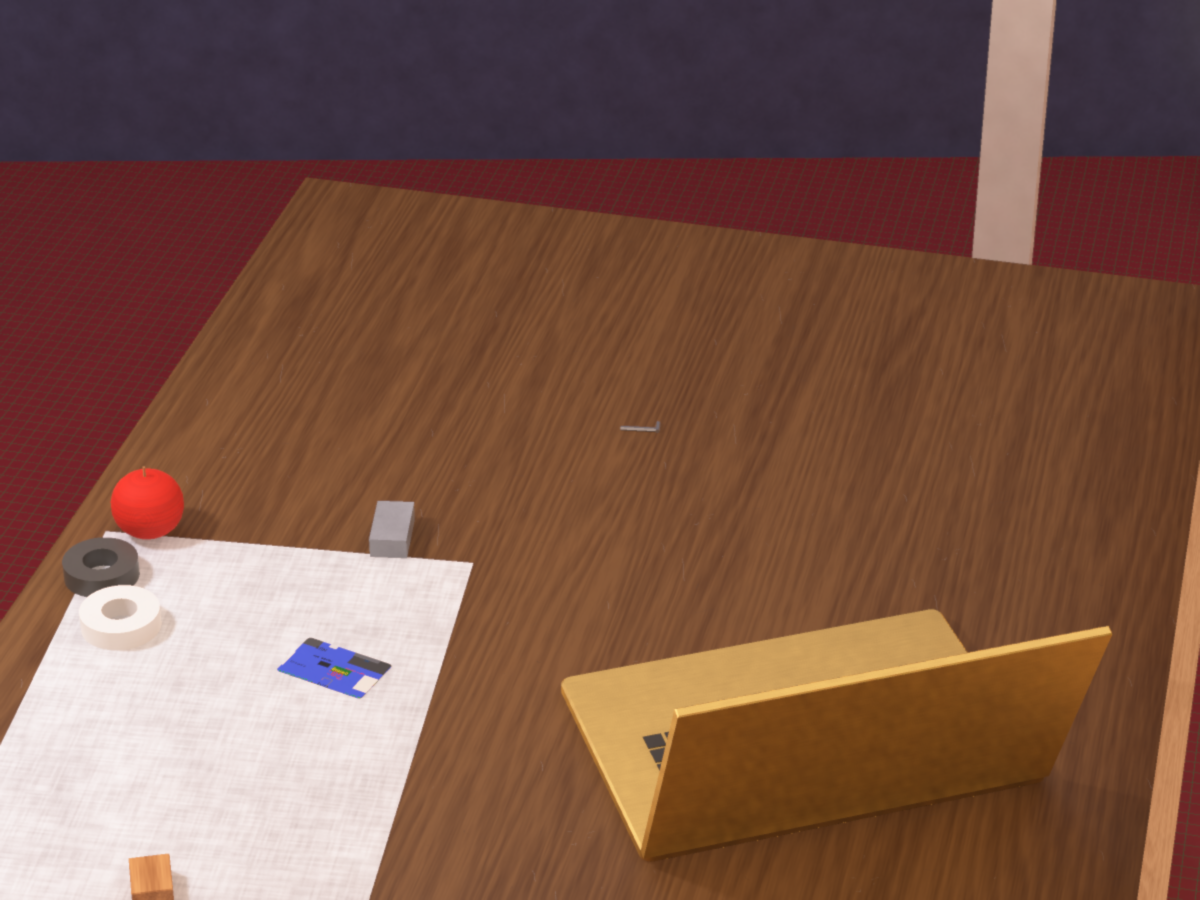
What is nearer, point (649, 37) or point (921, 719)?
point (921, 719)

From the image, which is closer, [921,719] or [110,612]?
[921,719]

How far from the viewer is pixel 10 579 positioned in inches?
158.17

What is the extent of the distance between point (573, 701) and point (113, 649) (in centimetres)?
41.3

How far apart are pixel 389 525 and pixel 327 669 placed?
0.646ft

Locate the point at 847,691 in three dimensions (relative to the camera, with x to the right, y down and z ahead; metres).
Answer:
(0.186, 0.182, 2.259)

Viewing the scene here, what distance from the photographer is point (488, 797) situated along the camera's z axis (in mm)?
2465

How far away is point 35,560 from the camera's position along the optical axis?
4054mm

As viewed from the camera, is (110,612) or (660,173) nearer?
(110,612)

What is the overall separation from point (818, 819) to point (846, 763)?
86 mm

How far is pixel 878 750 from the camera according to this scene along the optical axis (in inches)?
92.63

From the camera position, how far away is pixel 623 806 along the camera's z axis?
2.437m

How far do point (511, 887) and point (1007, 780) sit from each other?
420 millimetres

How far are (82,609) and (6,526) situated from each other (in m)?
1.517

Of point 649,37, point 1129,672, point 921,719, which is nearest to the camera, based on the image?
point 921,719

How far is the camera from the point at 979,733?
7.802ft

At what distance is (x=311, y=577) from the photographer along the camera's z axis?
2.720 meters

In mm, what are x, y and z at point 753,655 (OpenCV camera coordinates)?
(133, 178, 2606)

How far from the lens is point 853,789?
2.396m

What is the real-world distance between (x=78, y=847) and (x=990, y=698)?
73.8 centimetres

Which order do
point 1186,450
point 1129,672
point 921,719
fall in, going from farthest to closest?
point 1186,450 > point 1129,672 > point 921,719

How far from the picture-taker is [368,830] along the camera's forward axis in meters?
2.430

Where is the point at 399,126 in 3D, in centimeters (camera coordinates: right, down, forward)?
(-33.3, -53.7, 497.9)
